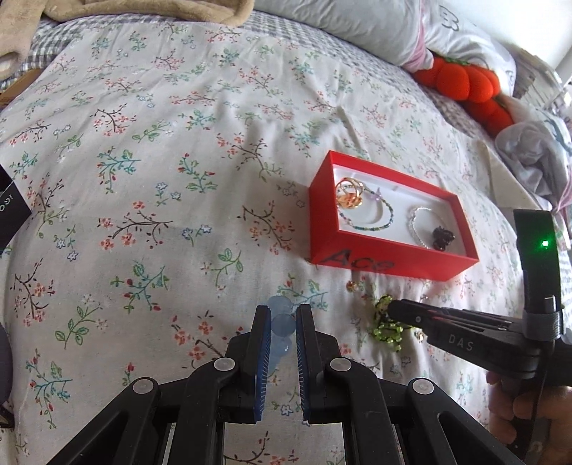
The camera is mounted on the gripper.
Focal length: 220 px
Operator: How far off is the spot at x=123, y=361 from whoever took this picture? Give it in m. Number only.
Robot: 0.140
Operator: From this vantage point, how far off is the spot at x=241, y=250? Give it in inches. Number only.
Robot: 8.5
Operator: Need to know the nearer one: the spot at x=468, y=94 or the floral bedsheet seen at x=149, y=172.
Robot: floral bedsheet seen at x=149, y=172
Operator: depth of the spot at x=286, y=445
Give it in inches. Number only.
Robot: 5.8
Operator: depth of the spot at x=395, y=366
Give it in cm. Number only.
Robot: 20.7
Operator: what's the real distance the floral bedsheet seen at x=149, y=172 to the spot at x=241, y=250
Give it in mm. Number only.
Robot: 116
